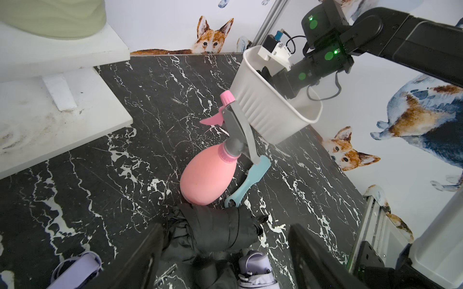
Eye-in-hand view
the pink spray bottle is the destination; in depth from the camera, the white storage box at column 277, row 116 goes closer
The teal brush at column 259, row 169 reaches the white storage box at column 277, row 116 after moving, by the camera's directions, 4.7 cm right, 12.0 cm up and 1.1 cm forward.
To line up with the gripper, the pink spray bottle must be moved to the right in this image.
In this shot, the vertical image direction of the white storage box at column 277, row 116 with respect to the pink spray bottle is up.
